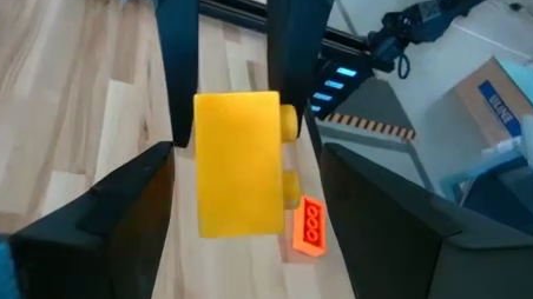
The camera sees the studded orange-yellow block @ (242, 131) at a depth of four inches.
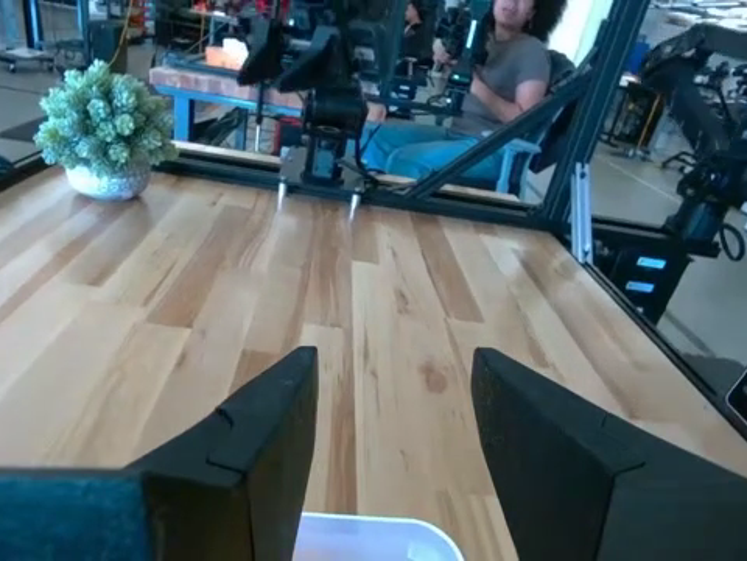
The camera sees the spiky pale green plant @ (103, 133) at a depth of twenty-one inches.
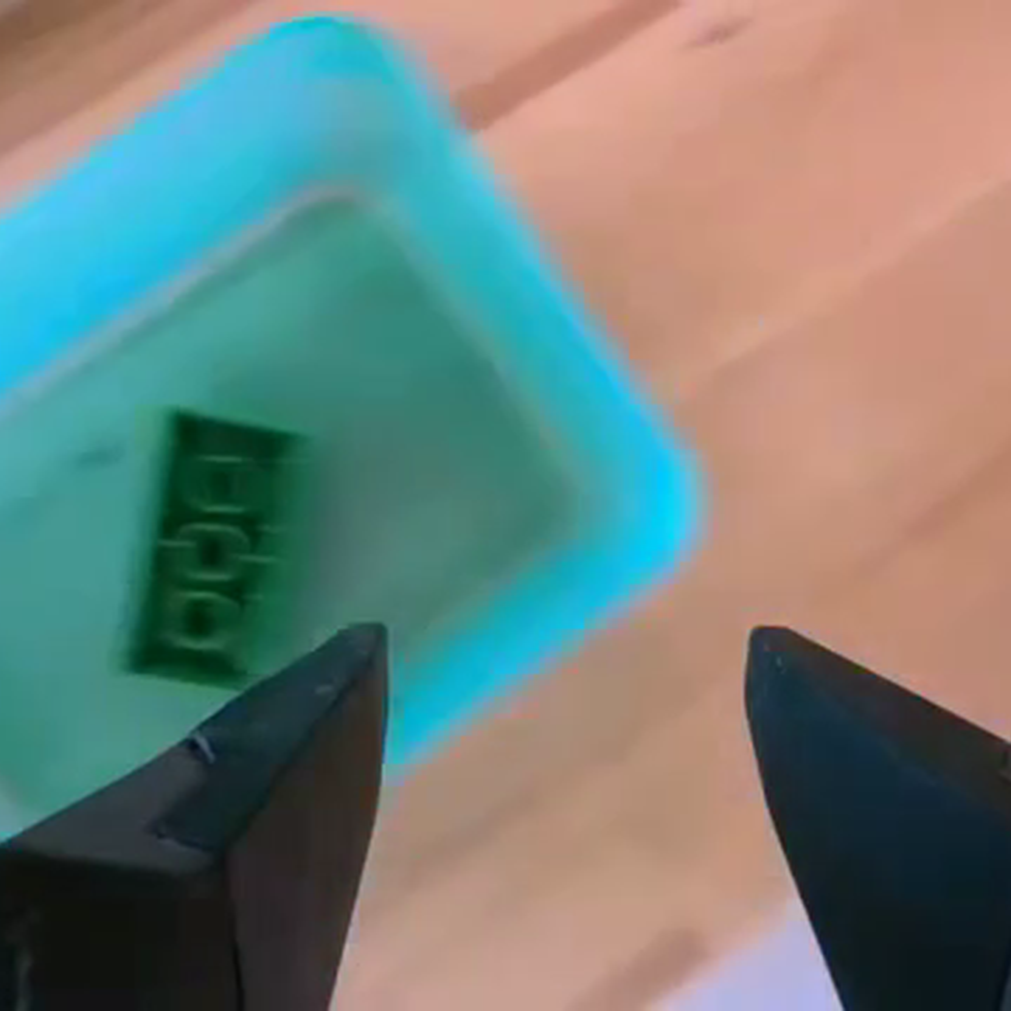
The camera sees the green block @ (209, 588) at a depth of nine inches.
